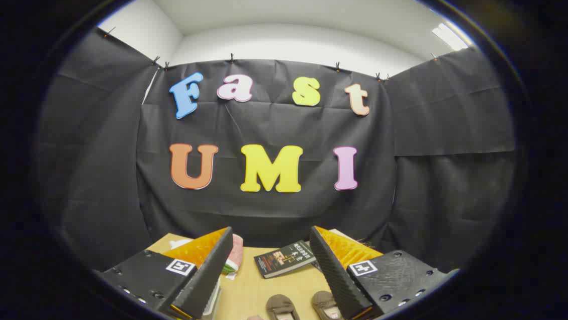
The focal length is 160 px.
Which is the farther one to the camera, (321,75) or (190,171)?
(321,75)

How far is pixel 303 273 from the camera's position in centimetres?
53.7

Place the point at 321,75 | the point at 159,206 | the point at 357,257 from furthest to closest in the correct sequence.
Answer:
the point at 321,75
the point at 159,206
the point at 357,257

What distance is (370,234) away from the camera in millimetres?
937

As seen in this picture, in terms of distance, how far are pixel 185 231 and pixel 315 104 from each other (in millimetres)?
1287

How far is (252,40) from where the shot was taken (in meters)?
1.004

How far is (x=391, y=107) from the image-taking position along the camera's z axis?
1029mm

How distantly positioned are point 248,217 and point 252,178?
26.5cm

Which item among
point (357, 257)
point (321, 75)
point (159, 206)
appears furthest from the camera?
point (321, 75)

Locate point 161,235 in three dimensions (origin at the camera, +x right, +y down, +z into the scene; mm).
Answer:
(-875, 636, 785)

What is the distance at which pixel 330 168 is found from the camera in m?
0.955

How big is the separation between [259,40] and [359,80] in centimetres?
94.3

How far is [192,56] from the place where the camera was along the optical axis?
36.37 inches

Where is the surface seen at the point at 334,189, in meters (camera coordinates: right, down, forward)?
(0.305, 0.205, 0.941)

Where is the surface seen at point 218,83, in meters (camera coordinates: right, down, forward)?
(-0.440, -0.595, 0.924)

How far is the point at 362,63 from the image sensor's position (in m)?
1.094

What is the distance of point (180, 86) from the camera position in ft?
2.878

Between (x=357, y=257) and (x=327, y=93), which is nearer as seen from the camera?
(x=357, y=257)

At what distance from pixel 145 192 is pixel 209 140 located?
26.13 inches

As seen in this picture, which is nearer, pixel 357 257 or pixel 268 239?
pixel 357 257

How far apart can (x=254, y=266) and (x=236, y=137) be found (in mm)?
810

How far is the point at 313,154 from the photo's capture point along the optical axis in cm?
95.9

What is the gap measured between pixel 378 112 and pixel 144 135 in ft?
5.601
